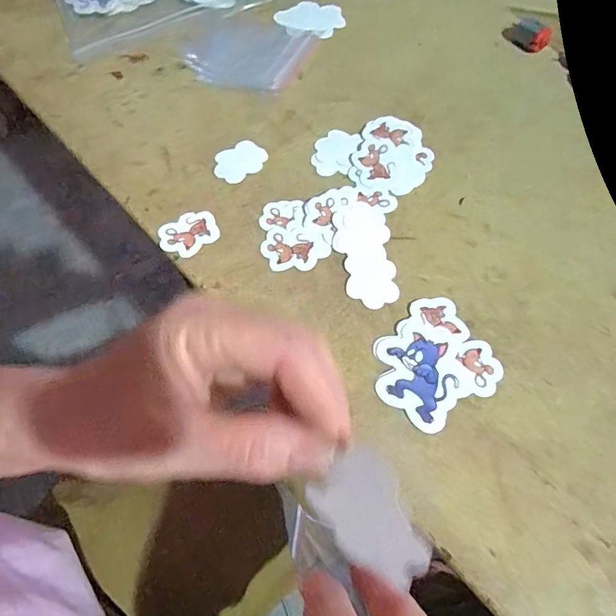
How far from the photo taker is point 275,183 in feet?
1.14

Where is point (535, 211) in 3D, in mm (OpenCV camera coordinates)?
(162, -69, 327)

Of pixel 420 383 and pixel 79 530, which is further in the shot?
pixel 79 530

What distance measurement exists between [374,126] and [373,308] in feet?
0.51

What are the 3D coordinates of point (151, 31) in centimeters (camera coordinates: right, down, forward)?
(-14.4, -25.3, 42.0)

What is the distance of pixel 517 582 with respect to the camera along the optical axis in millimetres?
228

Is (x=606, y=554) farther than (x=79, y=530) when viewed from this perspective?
No

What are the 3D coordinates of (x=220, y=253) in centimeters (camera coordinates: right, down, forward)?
(-6.0, -3.8, 31.9)

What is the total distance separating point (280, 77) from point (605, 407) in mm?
343

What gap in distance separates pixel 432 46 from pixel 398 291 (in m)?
0.26

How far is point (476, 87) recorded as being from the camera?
0.39 meters

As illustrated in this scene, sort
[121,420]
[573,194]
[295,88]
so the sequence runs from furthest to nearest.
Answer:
[295,88] → [573,194] → [121,420]

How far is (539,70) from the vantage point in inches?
15.30

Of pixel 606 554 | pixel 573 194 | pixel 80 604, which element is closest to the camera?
pixel 606 554

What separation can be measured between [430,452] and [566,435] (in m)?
0.08

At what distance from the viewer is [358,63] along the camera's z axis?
15.89 inches

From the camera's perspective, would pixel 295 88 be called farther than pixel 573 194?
Yes

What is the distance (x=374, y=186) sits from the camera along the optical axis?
338 mm

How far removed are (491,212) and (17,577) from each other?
0.37m

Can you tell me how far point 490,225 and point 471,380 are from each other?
0.12 meters

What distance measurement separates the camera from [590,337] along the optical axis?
282mm

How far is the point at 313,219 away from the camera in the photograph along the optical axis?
12.75 inches

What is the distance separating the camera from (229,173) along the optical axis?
35.0 cm
